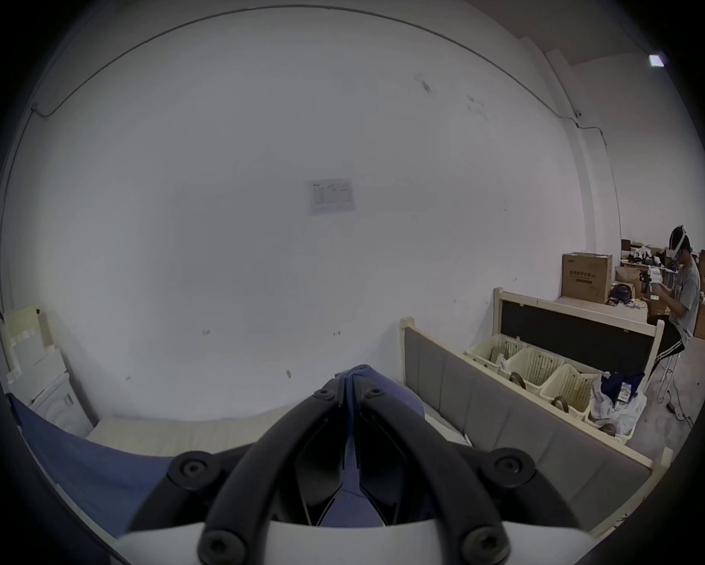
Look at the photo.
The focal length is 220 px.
**Question:** Estimate the distance from the camera to the surface at <264, 376>.
1: 44.9 cm 2: 64.7 cm 3: 93.2 cm
**Answer:** 3

**Question:** How much distance separates the camera from the surface at <330, 406>?
1: 1.6 cm 2: 7.7 cm 3: 3.5 cm 4: 16.9 cm
**Answer:** 2

**Question:** What's the camera's distance to the surface at <331, 337>?
1: 101.7 cm 2: 52.3 cm
**Answer:** 1

